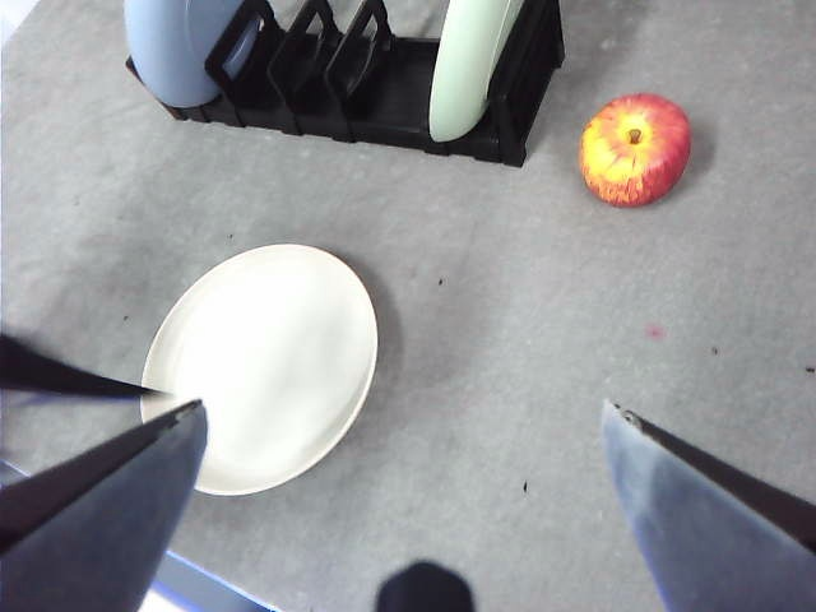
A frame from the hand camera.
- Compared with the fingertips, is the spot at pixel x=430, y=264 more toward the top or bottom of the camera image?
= top
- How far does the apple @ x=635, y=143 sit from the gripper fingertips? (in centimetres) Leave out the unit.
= 31.2
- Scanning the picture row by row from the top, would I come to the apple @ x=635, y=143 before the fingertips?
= yes
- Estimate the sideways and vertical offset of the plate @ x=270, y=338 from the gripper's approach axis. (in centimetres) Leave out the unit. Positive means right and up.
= [-12.0, -12.5]
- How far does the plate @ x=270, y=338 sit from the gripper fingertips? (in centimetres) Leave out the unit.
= 36.0
